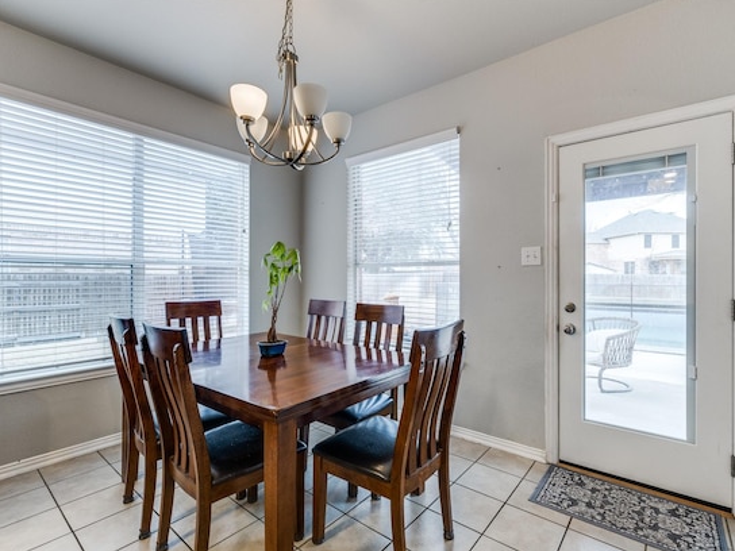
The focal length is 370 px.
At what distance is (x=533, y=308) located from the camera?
2.37 m

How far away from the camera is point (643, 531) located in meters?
1.64

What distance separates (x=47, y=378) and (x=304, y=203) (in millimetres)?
2470

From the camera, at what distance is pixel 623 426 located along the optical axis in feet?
6.73

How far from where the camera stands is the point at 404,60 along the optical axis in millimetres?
2562

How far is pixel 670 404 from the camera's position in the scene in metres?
1.93

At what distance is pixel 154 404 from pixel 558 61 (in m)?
2.91

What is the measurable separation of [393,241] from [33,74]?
262 cm

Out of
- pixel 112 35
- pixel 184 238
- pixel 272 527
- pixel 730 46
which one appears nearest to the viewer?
pixel 272 527

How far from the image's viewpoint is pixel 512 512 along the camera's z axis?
1.81 m

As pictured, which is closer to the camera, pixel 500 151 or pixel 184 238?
pixel 500 151

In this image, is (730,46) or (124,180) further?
(124,180)

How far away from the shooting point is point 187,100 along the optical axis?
3.05 meters

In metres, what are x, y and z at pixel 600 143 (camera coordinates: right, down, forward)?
(1.39, -0.78, 2.14)

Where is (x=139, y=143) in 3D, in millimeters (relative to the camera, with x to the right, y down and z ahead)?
(-1691, -980, 2793)

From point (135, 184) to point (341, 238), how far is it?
1686 mm

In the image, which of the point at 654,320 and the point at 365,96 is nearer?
the point at 654,320

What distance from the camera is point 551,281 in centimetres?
228

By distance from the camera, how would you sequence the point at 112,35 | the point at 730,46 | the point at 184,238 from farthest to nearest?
the point at 184,238
the point at 112,35
the point at 730,46

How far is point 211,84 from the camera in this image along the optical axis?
292cm

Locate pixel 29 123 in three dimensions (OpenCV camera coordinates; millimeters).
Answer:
(-2076, -933, 2327)

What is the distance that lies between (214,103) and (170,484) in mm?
2946

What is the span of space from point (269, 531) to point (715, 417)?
219cm
